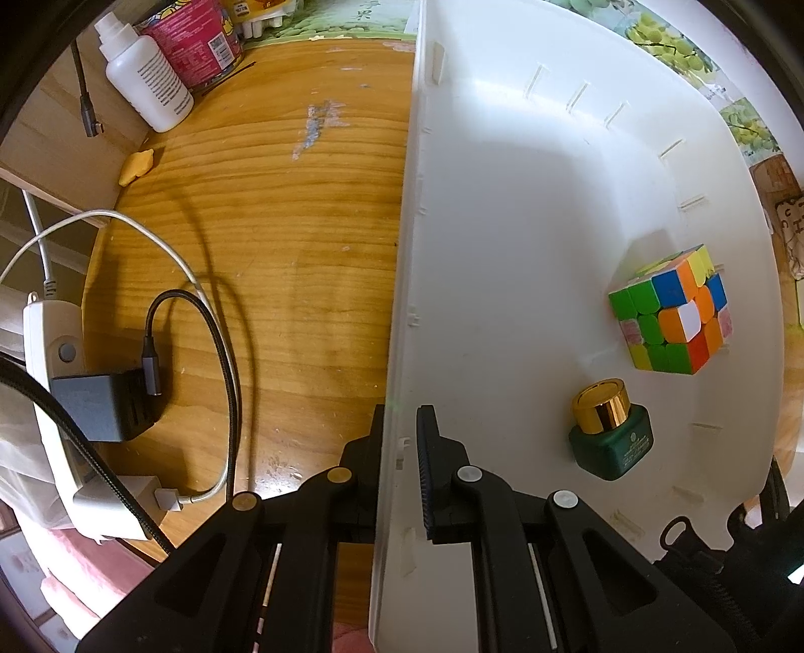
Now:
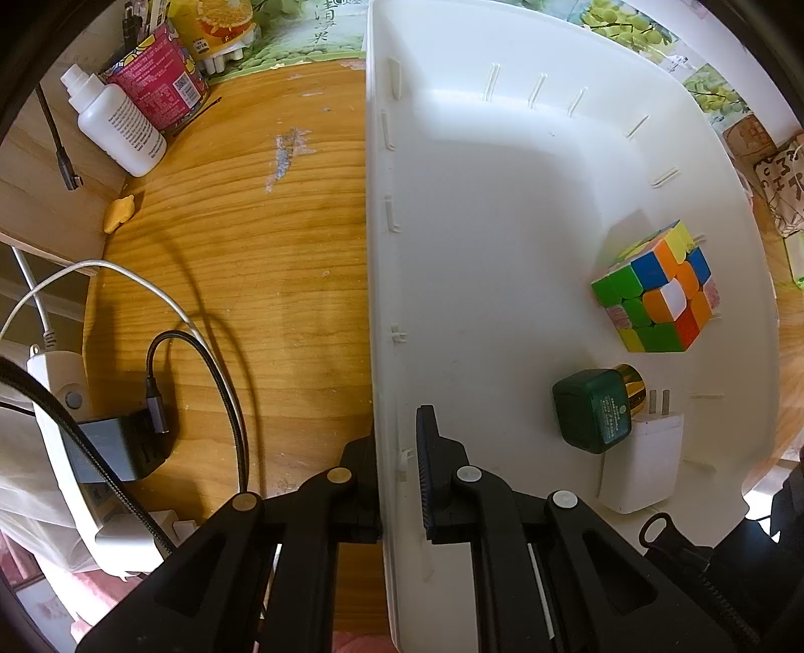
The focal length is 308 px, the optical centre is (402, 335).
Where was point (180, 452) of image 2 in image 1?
[170, 417]
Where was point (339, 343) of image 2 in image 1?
[351, 322]
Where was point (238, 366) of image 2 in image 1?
[242, 334]
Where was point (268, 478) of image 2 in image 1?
[259, 454]
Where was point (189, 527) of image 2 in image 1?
[172, 497]
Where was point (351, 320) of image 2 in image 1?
[366, 299]
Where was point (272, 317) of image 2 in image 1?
[284, 287]
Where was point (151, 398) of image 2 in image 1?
[147, 357]
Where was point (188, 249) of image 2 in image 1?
[204, 209]
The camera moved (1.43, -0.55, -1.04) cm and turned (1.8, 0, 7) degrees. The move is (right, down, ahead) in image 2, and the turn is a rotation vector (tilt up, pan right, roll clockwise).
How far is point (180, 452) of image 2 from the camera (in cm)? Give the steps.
In image 1: (170, 417)
Lens distortion: too large to triangulate
Depth by eye: about 30.2 cm
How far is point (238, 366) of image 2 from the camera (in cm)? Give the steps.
In image 1: (242, 334)
Lens distortion: too large to triangulate
Depth by eye: about 31.7 cm
